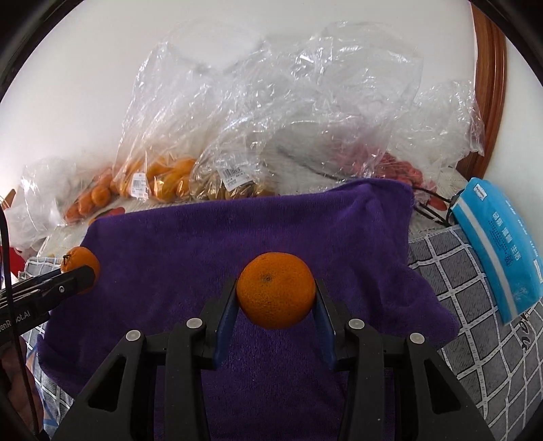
[INFO] the larger orange seen at <276, 285> measured width: 3.9 cm
[INFO] distance camera to the purple towel seen at <165, 261>: 18.7 cm
[INFO] the larger orange seen at <276, 285> depth value: 9.4 cm
[INFO] distance between the purple towel seen at <165, 261> and the larger orange seen at <276, 285>: 14.5 cm
